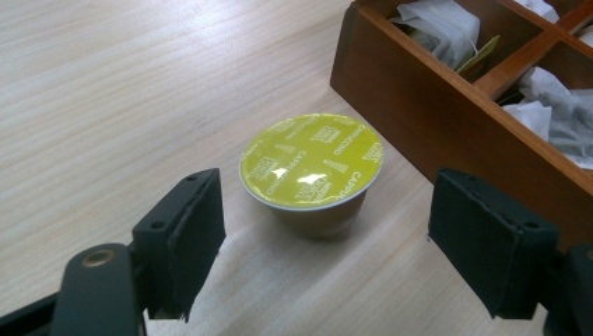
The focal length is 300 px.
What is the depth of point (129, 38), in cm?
18.5
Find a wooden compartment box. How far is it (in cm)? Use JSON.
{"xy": [434, 133], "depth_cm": 13.4}
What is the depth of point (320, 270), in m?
0.130
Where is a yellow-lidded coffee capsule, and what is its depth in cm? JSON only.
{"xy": [311, 164], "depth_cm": 10.9}
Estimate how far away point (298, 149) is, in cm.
11.6
